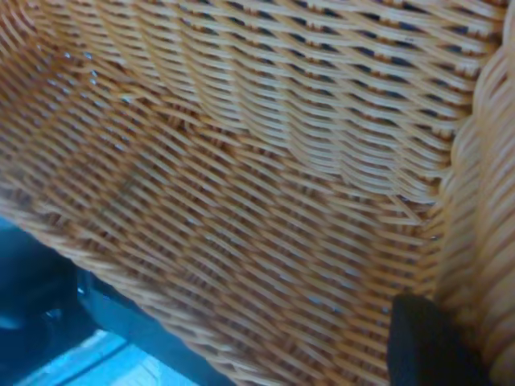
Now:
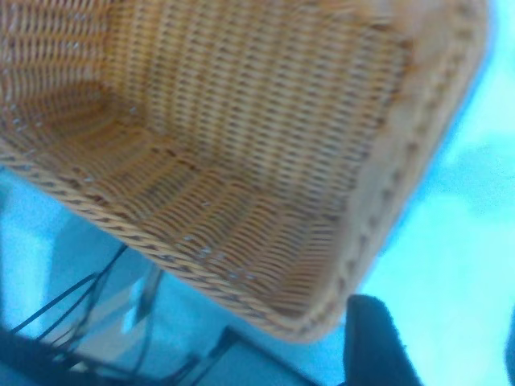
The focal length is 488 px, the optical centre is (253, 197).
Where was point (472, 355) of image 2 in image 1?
out of view
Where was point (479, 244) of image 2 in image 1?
out of view
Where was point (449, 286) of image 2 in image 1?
out of view
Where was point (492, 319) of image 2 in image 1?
out of view
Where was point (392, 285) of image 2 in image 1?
out of view
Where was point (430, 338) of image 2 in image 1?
out of view
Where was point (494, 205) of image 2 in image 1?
out of view
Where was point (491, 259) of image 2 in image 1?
out of view
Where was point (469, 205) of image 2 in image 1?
out of view
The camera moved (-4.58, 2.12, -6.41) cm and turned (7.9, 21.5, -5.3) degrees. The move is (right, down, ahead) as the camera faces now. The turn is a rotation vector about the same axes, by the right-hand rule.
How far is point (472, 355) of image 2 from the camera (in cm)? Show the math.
Match in image 1: out of view, so can't triangulate
Estimated depth ≈ 43.6 cm
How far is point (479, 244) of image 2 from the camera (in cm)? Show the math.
Match in image 1: out of view, so can't triangulate
Estimated depth ≈ 40.9 cm
